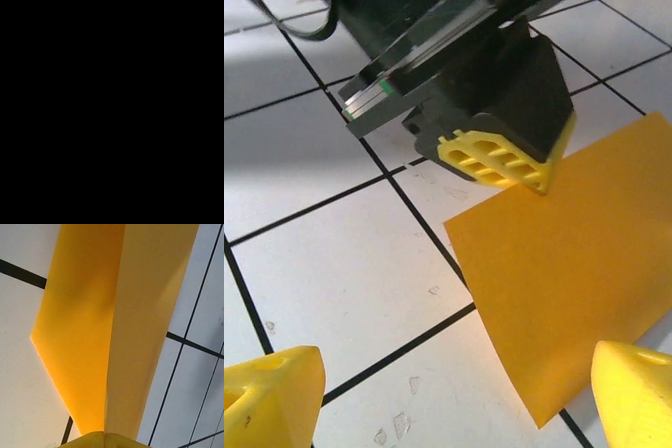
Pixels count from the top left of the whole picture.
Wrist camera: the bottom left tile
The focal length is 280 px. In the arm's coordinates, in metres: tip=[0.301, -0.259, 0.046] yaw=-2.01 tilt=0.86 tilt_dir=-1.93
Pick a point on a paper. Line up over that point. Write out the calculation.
Paper: pixel (118, 282)
Going straight down, the gripper lands at: (36, 405)
Gap right in the picture: about 0.043 m
Gap up in the picture: about 0.047 m
Picture right, in the arm's axes = (cos(yaw), sin(yaw)) = (cos(-2.01), sin(-2.01)) = (-0.425, -0.905)
Picture up, in the arm's axes = (-sin(yaw), cos(yaw)) = (0.905, -0.425)
Move = gap right * picture right + gap up * picture up = 0.043 * (-0.425, -0.905) + 0.047 * (0.905, -0.425) = (0.024, -0.059) m
Target = tip + move = (0.301, -0.259) + (0.024, -0.059) = (0.325, -0.318) m
Length of the move = sqrt(0.024^2 + (-0.059)^2) = 0.064 m
Already lined up (within 0.02 m)? 0.064 >= 0.02, so no
